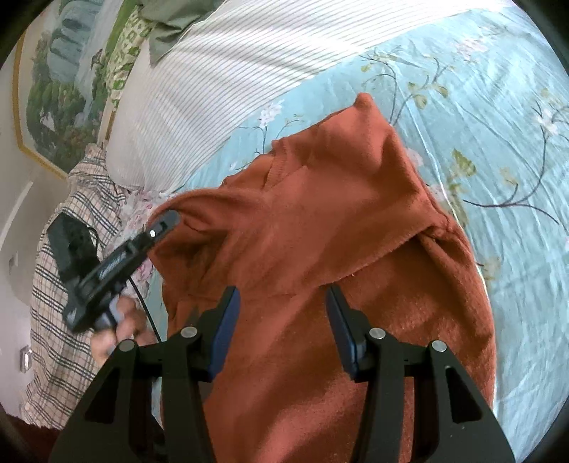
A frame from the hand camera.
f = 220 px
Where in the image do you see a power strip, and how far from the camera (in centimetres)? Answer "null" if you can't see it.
null
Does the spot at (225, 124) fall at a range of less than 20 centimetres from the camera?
no
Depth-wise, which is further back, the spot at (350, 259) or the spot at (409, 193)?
spot at (350, 259)
